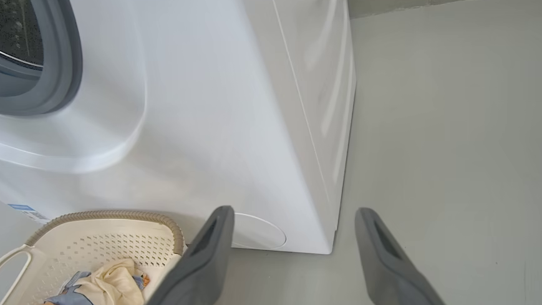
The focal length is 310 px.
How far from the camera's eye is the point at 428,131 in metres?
0.527

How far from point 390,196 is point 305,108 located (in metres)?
0.255

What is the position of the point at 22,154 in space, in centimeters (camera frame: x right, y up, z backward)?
(-33.2, -0.3, -41.9)

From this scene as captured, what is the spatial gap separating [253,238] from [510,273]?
328 mm

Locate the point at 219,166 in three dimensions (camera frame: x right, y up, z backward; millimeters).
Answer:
(-51, -14, -315)

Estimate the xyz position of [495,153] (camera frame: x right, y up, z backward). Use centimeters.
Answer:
(34.8, -0.1, -45.7)

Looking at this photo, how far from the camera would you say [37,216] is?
559 mm

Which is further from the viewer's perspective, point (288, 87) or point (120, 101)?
point (120, 101)

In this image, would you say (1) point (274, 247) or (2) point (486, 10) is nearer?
(1) point (274, 247)

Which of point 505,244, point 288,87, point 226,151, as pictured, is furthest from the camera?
point 505,244

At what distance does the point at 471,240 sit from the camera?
387 mm

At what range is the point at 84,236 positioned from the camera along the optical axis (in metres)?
0.497

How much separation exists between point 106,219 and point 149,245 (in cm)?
7.5

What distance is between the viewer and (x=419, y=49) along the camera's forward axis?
2.234ft

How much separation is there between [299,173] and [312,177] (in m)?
0.038

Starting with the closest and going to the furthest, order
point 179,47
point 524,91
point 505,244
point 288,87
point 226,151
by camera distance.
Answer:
point 179,47
point 288,87
point 226,151
point 505,244
point 524,91

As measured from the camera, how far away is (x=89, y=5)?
228 mm

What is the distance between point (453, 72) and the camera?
0.600 meters

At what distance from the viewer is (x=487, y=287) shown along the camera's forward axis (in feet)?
1.132

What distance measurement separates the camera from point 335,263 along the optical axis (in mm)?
429

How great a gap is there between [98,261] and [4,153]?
221mm

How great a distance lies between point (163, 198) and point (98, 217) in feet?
0.472

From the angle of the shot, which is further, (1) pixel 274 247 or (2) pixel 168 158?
(1) pixel 274 247
